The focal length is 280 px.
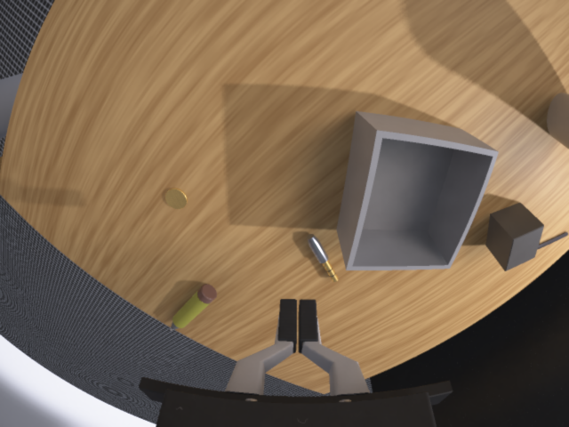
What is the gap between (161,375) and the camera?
69.94 inches

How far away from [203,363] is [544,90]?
6.414 feet

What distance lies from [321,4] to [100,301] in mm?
1670

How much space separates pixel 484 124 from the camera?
6.66 inches

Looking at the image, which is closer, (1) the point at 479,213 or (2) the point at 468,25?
(2) the point at 468,25

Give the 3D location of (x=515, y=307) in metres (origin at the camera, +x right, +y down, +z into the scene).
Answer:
(0.497, 0.202, 0.424)

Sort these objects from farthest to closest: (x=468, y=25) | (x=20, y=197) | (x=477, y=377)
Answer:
(x=477, y=377) > (x=20, y=197) > (x=468, y=25)

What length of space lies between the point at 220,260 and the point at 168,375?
212.3cm

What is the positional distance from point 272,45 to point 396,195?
0.459 feet

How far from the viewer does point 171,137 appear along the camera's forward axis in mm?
181

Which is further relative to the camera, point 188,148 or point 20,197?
point 20,197

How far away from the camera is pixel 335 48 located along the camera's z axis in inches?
5.85

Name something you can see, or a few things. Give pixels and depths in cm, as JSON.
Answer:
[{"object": "coin", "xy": [176, 198], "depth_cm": 20.6}, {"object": "marker", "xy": [194, 306], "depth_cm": 25.6}, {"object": "tray", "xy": [410, 193], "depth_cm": 20.1}, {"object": "cube", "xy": [513, 236], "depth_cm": 18.1}, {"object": "plug", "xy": [321, 255], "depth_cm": 22.6}]

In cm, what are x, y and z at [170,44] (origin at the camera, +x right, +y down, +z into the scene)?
(-7.4, -11.0, 14.5)

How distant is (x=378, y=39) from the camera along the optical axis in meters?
0.144

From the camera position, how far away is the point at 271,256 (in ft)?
0.786

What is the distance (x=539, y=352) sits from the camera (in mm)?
322

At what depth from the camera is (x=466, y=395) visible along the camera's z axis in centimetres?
39.0
